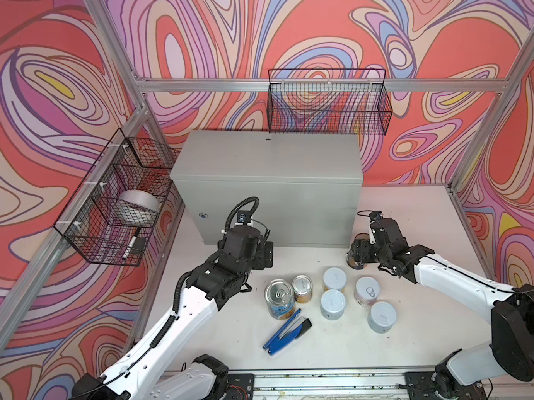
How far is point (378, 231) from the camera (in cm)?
70.1
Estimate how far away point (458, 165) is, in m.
1.232
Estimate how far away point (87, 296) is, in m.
0.722
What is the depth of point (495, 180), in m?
1.026
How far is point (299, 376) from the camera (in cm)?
77.5
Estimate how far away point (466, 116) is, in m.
1.047
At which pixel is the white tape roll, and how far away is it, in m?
(133, 206), 0.704 m
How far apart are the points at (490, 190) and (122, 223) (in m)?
1.212
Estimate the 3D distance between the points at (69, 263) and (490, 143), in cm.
135.8
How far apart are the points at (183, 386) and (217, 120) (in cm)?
84.4
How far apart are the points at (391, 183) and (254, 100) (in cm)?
69.1
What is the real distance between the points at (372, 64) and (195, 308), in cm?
87.4
